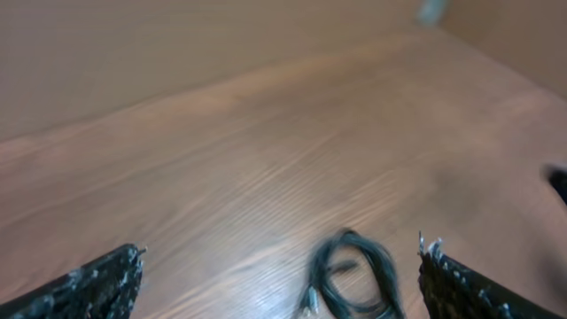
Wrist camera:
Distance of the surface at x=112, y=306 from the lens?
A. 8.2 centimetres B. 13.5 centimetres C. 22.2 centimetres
A. 8.2 centimetres
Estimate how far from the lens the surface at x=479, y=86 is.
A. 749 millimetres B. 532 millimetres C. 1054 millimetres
A. 749 millimetres
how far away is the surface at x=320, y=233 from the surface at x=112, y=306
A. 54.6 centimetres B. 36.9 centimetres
B. 36.9 centimetres
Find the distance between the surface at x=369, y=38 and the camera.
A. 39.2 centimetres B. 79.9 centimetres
B. 79.9 centimetres
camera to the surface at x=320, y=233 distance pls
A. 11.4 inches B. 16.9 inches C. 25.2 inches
B. 16.9 inches
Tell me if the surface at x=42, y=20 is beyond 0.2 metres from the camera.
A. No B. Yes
B. Yes
